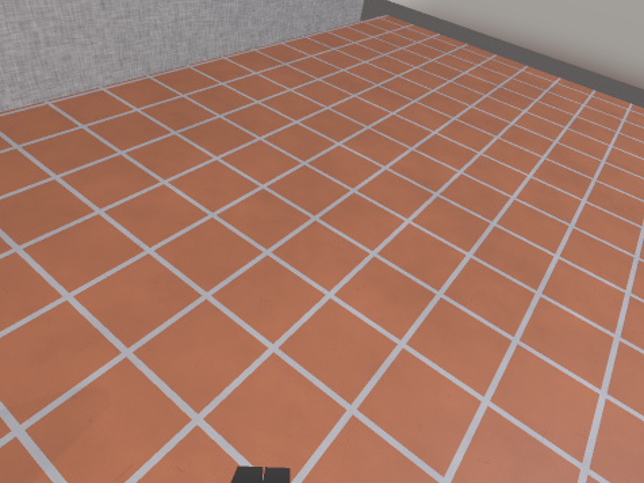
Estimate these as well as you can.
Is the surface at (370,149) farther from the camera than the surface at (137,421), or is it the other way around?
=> the surface at (370,149)
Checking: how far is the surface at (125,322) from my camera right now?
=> approx. 9.9 inches
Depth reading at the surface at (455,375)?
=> approx. 10.2 inches
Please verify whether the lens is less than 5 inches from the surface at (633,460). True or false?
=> false
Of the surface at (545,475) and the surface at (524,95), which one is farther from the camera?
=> the surface at (524,95)
